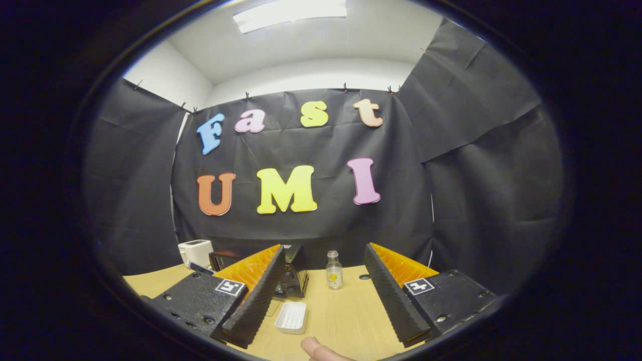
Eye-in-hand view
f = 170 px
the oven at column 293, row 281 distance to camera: 437 mm
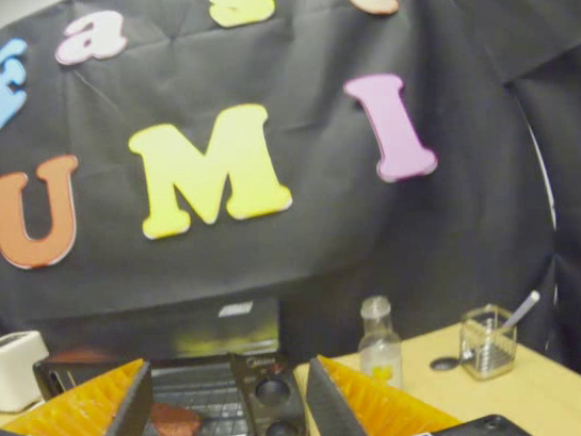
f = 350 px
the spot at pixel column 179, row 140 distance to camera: 784 mm
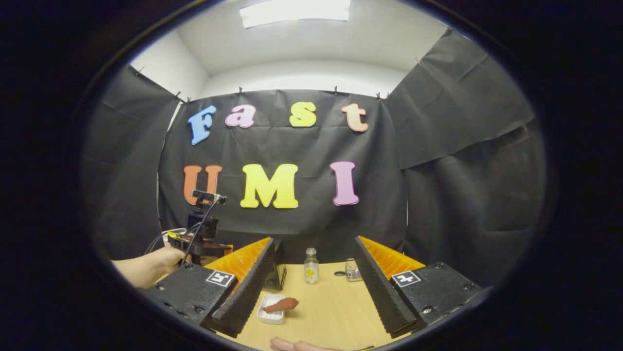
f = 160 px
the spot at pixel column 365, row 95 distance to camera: 1112 mm
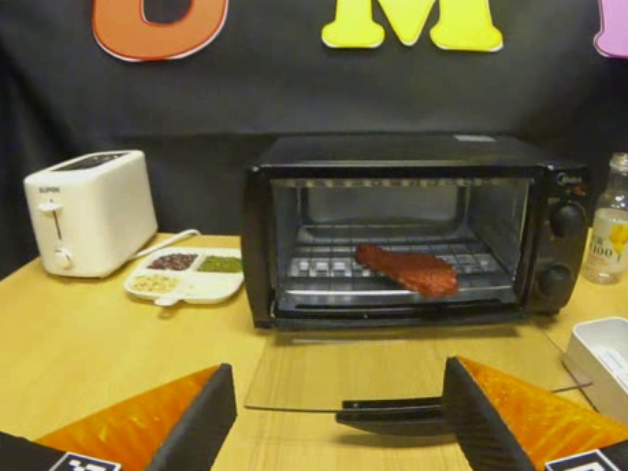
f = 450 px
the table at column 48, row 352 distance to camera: 385 mm
